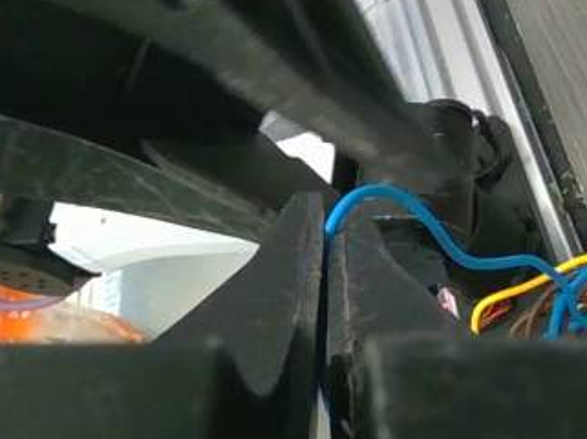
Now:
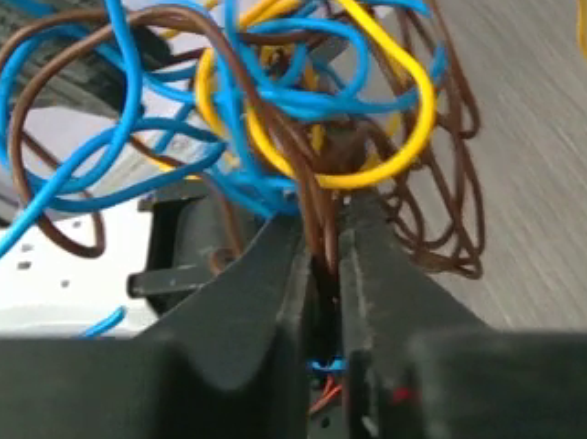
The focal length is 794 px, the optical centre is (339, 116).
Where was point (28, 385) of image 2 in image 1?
on the gripper
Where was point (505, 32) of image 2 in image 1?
out of view
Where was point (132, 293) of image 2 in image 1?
hidden
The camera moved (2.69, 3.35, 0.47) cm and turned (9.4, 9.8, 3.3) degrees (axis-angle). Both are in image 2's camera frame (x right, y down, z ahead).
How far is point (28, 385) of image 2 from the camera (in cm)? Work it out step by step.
In image 1: it moves with the camera, so can't triangulate
Depth by eye ≈ 3.3 cm
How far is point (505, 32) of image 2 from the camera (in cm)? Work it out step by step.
In image 1: out of view, so can't triangulate
Depth by eye ≈ 53.1 cm
